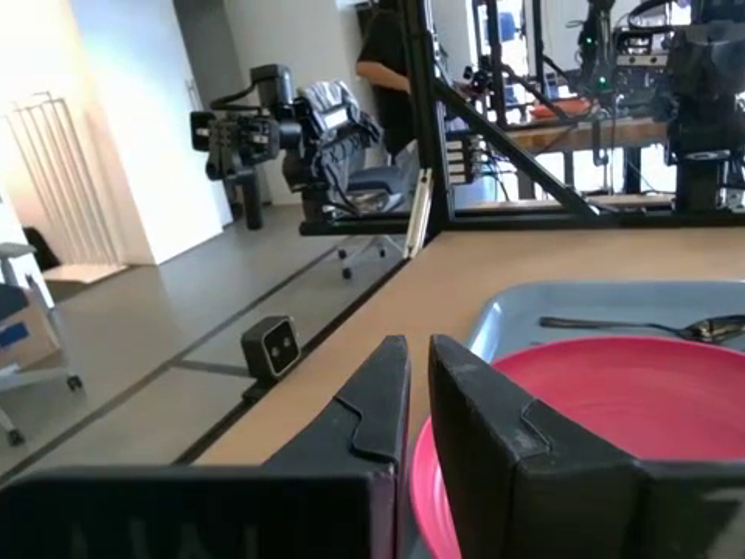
**What is the forward (approach-axis) distance from the jaw tips to the spoon? Tell me briefly.**
Around 282mm to go.

**how do i move the hand so it points straight at the plate seen at <683, 401>, left/right and up/down
Reply in plain English.**
195mm right and 140mm down to line up with the plate seen at <683, 401>.

**Along the gripper's pointing direction, would the plate seen at <683, 401> lie beyond a 110mm advance? Write 1 for yes and 0 for no.**
1

